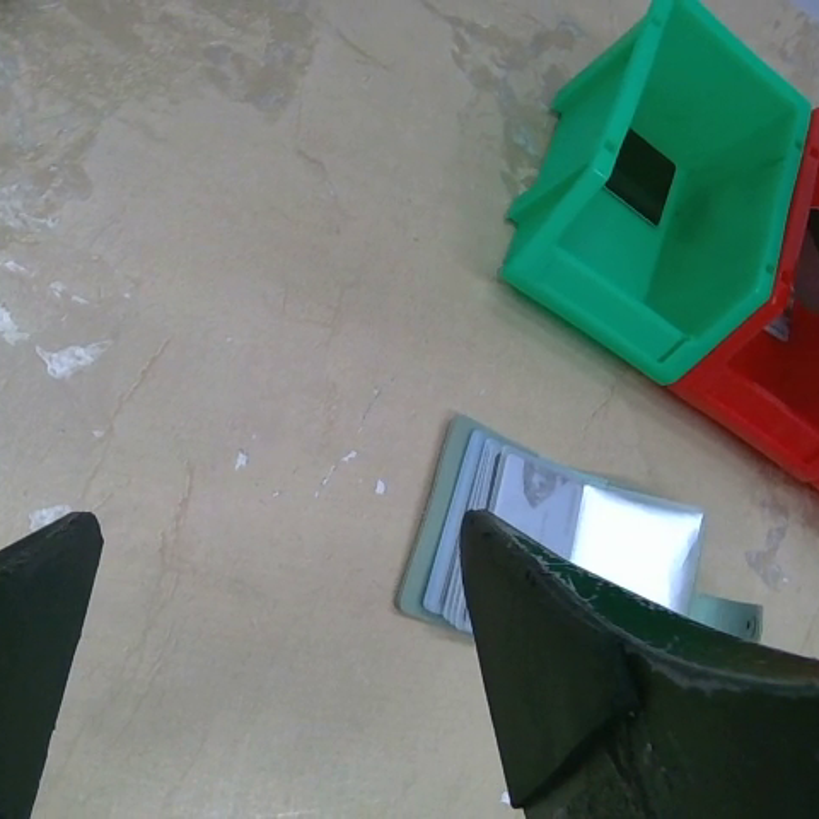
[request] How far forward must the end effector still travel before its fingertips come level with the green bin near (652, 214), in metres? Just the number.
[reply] 0.298
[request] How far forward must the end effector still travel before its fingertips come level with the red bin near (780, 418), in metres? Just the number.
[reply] 0.167
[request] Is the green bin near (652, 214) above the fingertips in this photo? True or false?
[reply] True.
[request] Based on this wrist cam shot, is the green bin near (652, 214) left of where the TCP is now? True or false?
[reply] False.
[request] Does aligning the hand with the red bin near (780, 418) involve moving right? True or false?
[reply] True.
